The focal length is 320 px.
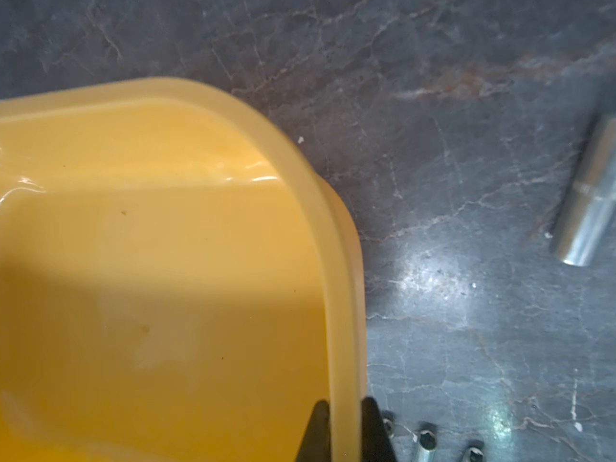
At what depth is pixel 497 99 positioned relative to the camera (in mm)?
106

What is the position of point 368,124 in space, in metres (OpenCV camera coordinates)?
(0.025, -0.039, 0.126)

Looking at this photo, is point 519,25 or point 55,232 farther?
point 55,232

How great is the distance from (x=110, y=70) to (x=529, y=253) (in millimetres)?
200

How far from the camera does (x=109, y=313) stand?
179 millimetres

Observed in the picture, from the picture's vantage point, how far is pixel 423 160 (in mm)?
124

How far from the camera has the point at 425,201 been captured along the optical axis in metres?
0.130

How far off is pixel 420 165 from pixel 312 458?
10.0 cm

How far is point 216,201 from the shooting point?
15.1 cm

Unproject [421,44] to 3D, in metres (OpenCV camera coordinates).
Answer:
(0.040, -0.060, 0.108)

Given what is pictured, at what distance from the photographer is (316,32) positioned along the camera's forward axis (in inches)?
4.73

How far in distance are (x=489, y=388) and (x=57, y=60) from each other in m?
0.262

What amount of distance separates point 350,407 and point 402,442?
6.42 inches

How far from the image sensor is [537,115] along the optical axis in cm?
10.3

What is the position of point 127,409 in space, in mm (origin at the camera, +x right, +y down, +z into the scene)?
(-91, 86, 176)

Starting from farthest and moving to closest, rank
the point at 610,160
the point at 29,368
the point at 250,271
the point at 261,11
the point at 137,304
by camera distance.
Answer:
1. the point at 29,368
2. the point at 137,304
3. the point at 250,271
4. the point at 261,11
5. the point at 610,160

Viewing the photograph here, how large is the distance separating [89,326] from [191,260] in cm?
7.2

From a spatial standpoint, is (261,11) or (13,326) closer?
(261,11)

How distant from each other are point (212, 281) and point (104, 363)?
0.255ft

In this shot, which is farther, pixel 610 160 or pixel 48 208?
pixel 48 208

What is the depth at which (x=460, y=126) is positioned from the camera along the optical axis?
114 mm

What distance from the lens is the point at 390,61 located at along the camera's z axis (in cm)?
11.4

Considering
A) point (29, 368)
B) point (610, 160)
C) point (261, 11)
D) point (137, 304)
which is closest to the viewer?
point (610, 160)
